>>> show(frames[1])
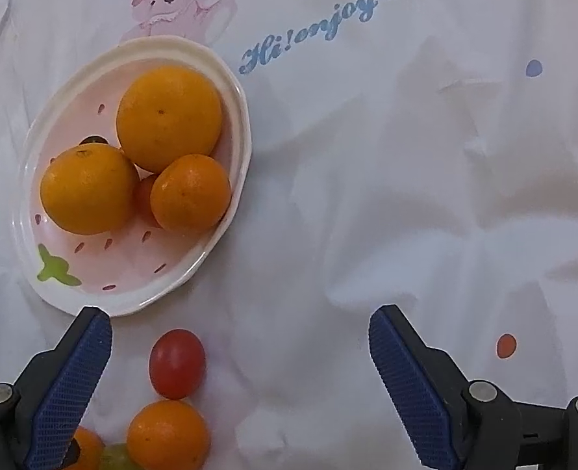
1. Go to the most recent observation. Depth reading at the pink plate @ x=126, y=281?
~9.1 inches
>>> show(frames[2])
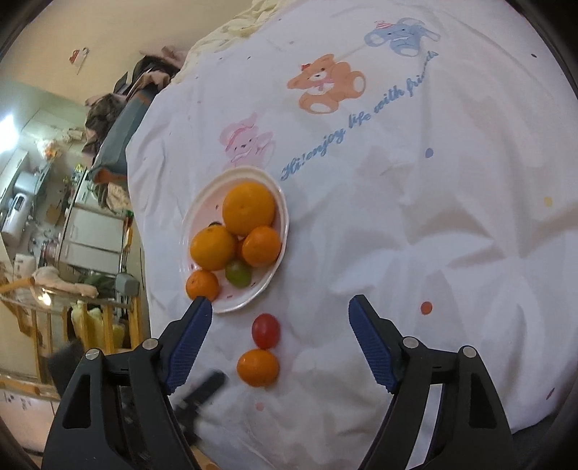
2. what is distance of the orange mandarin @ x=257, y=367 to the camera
~7.6 inches
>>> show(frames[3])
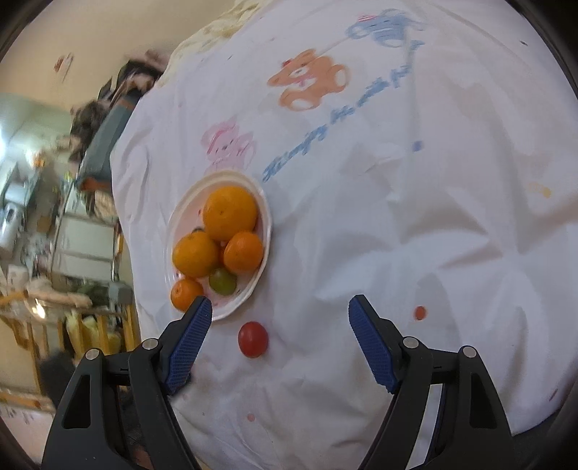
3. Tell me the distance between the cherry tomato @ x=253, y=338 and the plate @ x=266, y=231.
~4.3 inches
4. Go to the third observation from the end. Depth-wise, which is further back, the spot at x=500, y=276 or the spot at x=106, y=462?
The spot at x=106, y=462
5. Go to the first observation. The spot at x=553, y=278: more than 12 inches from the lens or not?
No
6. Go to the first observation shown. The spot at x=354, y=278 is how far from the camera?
~7.2 inches
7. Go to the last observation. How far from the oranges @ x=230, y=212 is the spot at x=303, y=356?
~6.2 inches
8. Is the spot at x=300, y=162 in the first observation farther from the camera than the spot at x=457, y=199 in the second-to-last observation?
Yes
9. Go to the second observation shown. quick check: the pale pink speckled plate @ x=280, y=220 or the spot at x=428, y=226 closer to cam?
The spot at x=428, y=226
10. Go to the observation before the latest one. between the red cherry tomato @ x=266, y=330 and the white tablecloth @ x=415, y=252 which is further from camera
The red cherry tomato
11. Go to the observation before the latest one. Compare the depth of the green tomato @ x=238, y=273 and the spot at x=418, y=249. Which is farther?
The green tomato @ x=238, y=273
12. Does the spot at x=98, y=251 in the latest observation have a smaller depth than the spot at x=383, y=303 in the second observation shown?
No
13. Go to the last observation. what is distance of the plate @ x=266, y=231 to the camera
~8.8 inches
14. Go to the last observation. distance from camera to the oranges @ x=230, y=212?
~8.9 inches
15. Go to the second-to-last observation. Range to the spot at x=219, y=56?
~20.3 inches
